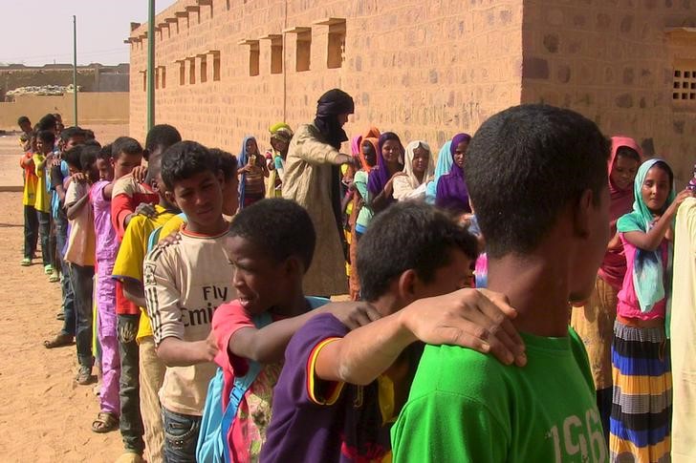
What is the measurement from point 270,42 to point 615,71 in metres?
8.01

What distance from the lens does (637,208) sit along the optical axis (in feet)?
14.3

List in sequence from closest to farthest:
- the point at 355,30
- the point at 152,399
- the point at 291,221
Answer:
1. the point at 291,221
2. the point at 152,399
3. the point at 355,30

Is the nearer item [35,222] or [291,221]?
[291,221]

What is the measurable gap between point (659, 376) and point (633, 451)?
391mm

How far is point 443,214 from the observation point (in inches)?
73.5

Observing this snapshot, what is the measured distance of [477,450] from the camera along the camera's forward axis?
114 centimetres

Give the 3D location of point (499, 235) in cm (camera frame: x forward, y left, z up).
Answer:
(128, -23, -1)

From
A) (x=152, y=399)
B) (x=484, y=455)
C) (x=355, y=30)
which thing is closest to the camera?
(x=484, y=455)

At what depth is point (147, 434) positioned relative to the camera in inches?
143

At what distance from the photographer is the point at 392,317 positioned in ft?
4.61

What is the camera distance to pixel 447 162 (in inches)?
230

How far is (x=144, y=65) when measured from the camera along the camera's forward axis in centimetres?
2694

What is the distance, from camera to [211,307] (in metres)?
2.87

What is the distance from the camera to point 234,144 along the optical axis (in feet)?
53.8

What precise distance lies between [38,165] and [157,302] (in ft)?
26.5

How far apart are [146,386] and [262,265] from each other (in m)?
1.61

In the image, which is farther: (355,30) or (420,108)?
(355,30)

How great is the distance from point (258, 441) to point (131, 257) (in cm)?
171

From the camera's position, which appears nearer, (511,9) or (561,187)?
(561,187)

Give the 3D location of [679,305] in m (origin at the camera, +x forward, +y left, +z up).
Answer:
(3.29, -1.28, -0.29)

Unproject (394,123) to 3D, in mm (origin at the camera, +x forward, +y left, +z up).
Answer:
(8773, -477, 1112)

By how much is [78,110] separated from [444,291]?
49.9 m
